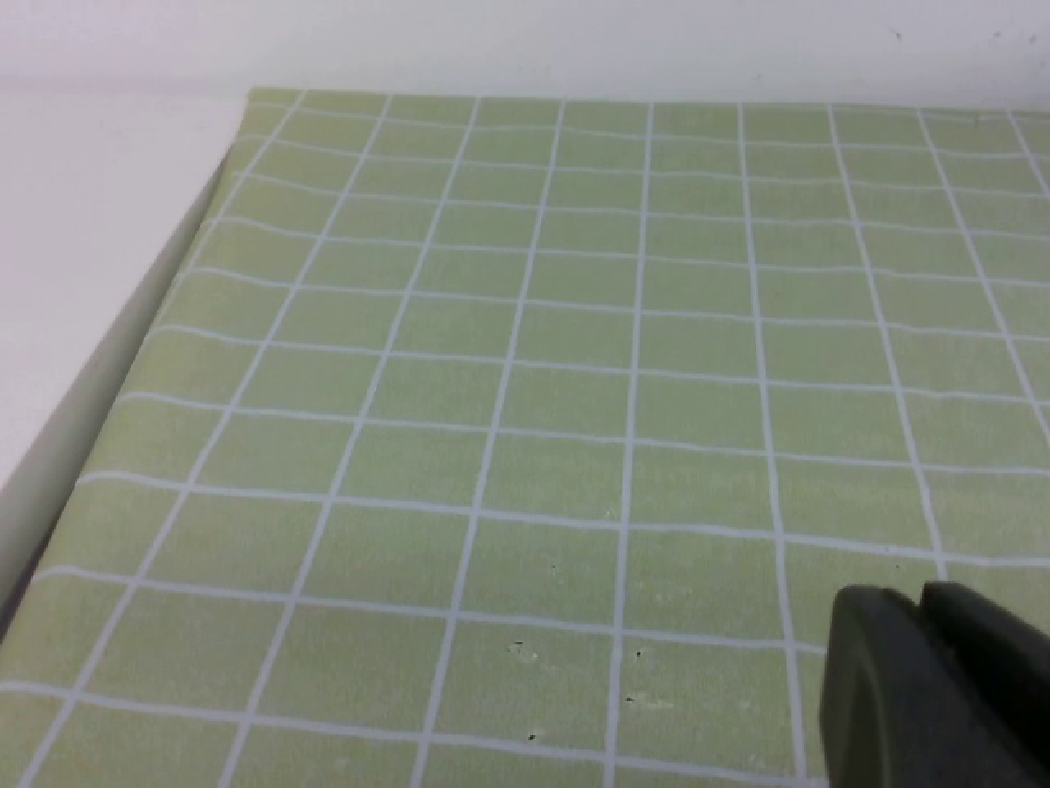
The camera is 0.25 m above the work surface.
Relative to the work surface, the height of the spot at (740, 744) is 0.00 m.
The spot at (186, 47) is 0.02 m above the work surface.
